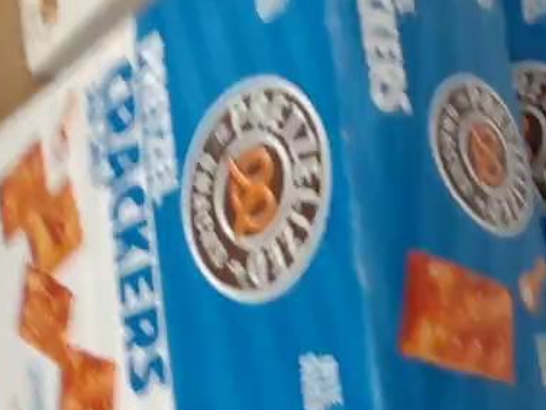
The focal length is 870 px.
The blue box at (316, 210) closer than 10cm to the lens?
no
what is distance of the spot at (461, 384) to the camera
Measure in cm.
19.0cm
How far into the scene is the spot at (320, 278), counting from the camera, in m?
0.199m
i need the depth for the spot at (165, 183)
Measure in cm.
25.2cm
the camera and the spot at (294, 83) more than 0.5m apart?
no
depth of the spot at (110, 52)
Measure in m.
0.282m
